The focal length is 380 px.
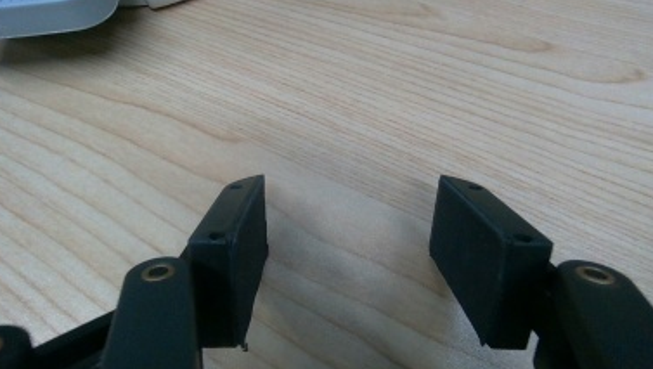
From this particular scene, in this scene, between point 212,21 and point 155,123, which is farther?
point 212,21

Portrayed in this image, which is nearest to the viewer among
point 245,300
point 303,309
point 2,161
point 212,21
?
point 245,300

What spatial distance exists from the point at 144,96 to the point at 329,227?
0.09 metres

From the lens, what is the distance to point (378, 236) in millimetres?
111

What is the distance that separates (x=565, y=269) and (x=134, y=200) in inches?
4.45

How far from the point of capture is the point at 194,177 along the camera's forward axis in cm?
12.0

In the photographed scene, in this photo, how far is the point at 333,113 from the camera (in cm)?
13.4

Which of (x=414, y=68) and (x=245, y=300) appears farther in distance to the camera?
(x=414, y=68)

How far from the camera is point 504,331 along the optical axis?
0.07 meters

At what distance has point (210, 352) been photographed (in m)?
0.09

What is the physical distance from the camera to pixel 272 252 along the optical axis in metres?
0.11

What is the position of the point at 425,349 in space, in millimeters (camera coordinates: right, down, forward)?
(25, 42, 96)

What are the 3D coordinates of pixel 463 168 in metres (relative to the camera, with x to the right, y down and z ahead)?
(0.044, -0.005, 0.123)

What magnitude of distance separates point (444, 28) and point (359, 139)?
68 millimetres

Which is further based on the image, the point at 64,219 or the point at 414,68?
the point at 414,68

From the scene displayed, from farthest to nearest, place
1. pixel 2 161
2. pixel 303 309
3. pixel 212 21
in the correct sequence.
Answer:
pixel 212 21
pixel 2 161
pixel 303 309

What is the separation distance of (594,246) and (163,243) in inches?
4.92

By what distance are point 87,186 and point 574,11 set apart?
201 mm

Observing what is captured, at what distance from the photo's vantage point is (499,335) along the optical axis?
0.232 feet

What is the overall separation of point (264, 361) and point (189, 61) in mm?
112

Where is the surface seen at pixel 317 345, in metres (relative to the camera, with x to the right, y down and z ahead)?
(-0.002, 0.041, 0.095)

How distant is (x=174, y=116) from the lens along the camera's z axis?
0.13 metres

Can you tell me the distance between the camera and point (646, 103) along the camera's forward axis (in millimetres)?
138
